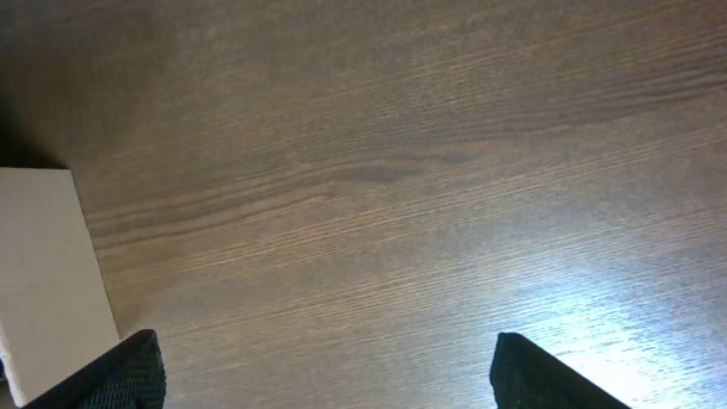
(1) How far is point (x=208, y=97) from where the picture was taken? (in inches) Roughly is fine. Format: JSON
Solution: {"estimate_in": 13}
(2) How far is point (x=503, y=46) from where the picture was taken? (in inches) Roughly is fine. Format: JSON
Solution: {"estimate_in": 13}
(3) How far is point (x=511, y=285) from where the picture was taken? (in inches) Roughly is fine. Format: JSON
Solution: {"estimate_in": 13}
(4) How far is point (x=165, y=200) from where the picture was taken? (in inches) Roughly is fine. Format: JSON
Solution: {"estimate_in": 13}
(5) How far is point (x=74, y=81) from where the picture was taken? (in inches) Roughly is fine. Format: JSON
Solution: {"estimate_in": 12}
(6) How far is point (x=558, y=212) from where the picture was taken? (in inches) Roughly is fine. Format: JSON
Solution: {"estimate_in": 13}
